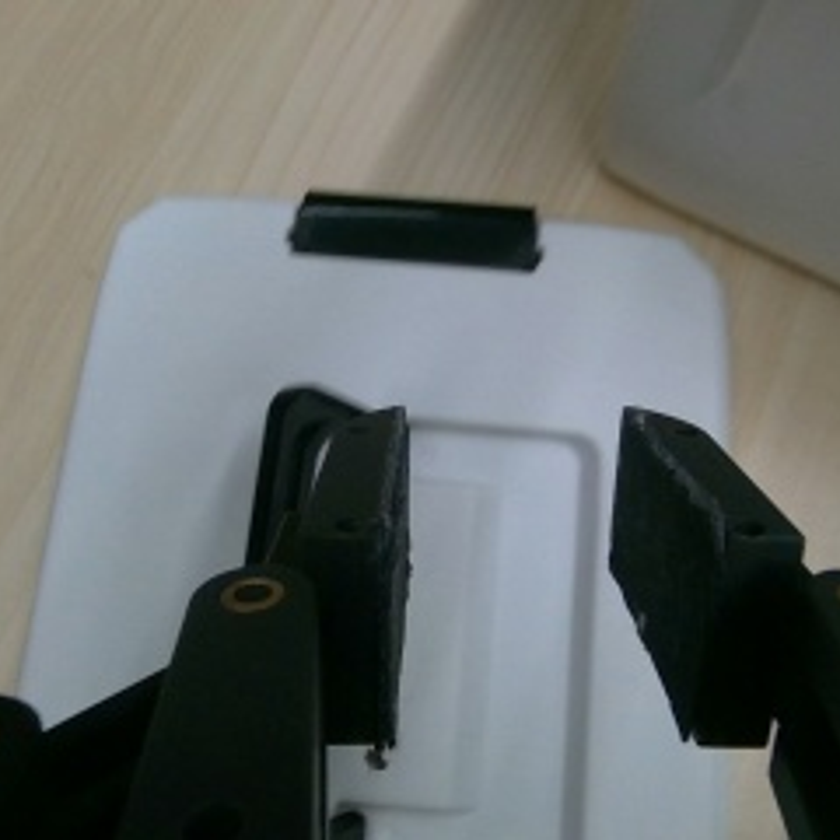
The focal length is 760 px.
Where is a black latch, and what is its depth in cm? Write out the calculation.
Location: (418, 229)
Edge pixels: (296, 220), (537, 240)
Size in pixels = sqrt((537 - 296)^2 + (240 - 220)^2) = 242 px
Physical size ≈ 6.8 cm
Depth = focal length * physical size / size in pixels = 760 * 6.8 / 242 = 21.4 cm
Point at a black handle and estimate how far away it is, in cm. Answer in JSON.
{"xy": [288, 460], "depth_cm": 18.5}
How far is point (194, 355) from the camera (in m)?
0.206
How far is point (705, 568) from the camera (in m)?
0.077
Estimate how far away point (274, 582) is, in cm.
7.2
